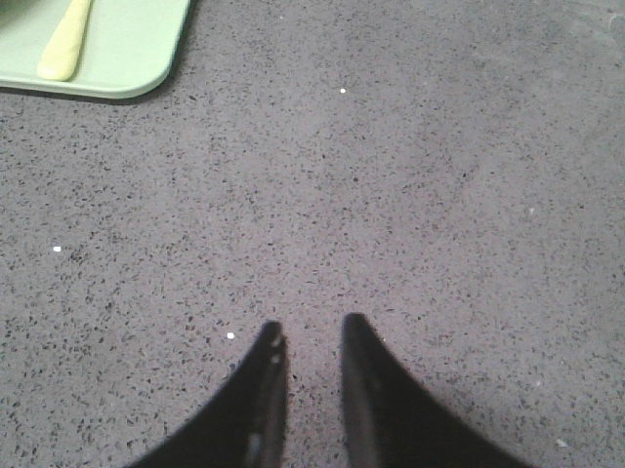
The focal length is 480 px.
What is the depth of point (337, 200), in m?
0.295
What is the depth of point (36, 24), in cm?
34.7
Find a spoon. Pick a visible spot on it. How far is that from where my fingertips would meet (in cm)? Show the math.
Where the fingertips would meet: pixel (321, 354), depth ≈ 11.7 cm
Spoon: pixel (60, 58), depth ≈ 33.1 cm
Ahead = object depth - fingertip depth = 33.1 - 11.7 = 21.4 cm
Right of the fingertips ≈ -17.3 cm
Down from the fingertips ≈ -14.4 cm
Total distance = √(ahead² + right² + down²) = √(21.4² + (-17.3)² + (-14.4)²) = 31.1 cm
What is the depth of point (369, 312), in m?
0.258
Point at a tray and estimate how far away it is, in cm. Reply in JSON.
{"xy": [131, 34], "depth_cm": 35.2}
